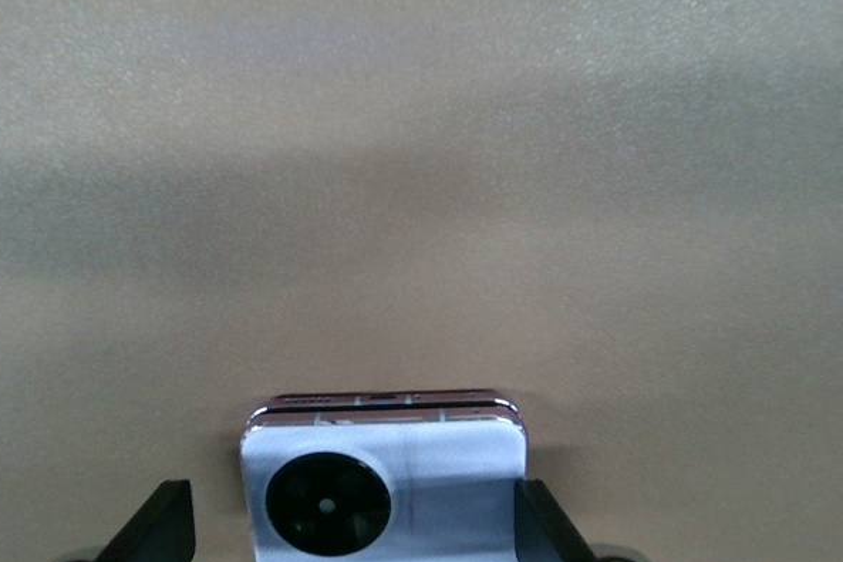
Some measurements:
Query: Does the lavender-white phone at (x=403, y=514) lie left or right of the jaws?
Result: right
